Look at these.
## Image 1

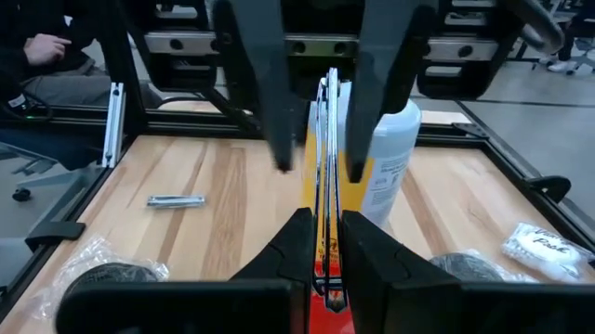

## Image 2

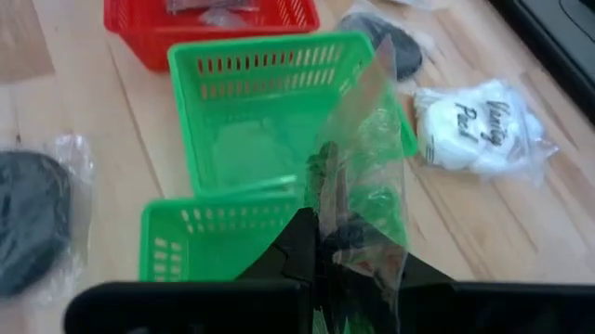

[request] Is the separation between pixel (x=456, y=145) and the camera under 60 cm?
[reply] Yes.
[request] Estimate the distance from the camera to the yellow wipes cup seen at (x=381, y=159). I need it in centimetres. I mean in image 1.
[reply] 28 cm.
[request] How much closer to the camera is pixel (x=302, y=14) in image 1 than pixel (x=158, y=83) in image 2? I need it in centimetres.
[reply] 11 cm.
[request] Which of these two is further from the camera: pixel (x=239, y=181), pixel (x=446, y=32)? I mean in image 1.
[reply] Pixel (x=239, y=181).
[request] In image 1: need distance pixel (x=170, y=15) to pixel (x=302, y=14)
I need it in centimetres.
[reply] 7 cm.
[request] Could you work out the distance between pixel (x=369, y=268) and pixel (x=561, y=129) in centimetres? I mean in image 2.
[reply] 39 cm.
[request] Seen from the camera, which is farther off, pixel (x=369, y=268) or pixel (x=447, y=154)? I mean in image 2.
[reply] Pixel (x=447, y=154).
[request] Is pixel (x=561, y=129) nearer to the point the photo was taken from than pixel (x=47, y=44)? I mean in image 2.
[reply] No.
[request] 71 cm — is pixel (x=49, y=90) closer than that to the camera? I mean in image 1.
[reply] No.
